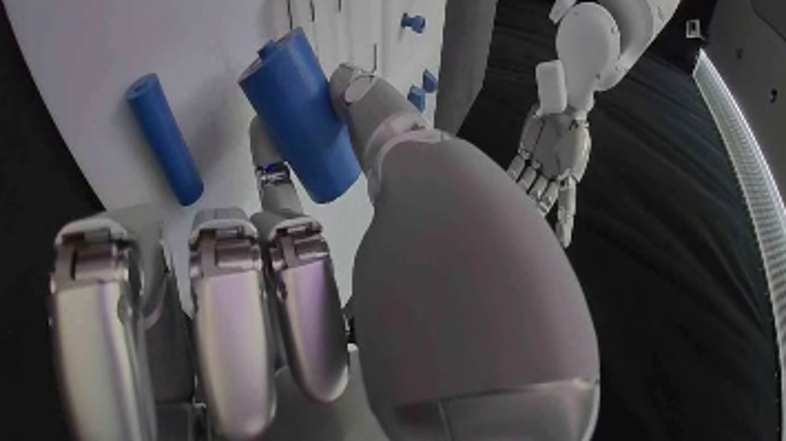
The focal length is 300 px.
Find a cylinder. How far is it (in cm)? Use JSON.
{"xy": [145, 96], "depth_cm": 9.4}
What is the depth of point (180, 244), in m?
0.142
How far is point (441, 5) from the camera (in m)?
0.341
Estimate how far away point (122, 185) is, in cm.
10.6
